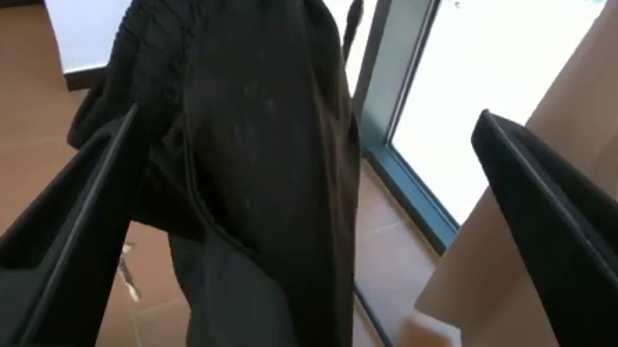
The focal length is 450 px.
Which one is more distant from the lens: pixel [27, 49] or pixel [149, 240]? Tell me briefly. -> Pixel [27, 49].
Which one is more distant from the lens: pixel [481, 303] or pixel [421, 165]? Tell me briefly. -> Pixel [421, 165].
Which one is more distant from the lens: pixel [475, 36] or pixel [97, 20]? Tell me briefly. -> Pixel [97, 20].
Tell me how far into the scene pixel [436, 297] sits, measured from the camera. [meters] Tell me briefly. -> Maybe 1.28 m.
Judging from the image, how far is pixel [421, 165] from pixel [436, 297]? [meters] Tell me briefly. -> Somewhere around 0.56 m.
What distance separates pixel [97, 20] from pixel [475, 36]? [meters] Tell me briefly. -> Around 1.33 m, point to point.
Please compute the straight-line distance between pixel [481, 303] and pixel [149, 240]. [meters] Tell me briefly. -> Roughly 0.99 m.
